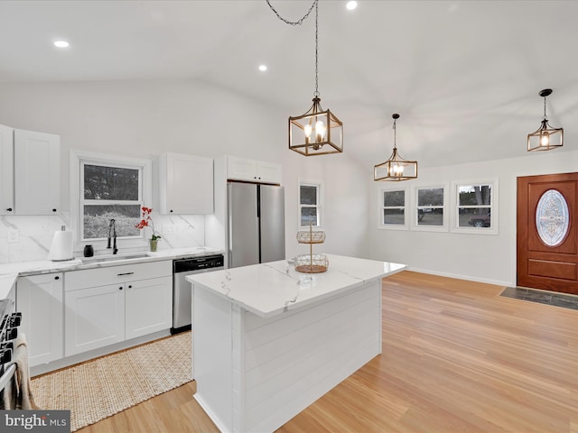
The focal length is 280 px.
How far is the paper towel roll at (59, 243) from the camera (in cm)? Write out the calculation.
Endpoints: (60, 230), (60, 261)
Actual size ~ 30.3 cm
Size in pixels = 261 - 230 = 31 px
Distance from the camera = focal length * actual size / size in pixels = 280 * 30.3 / 31 = 273.7 cm
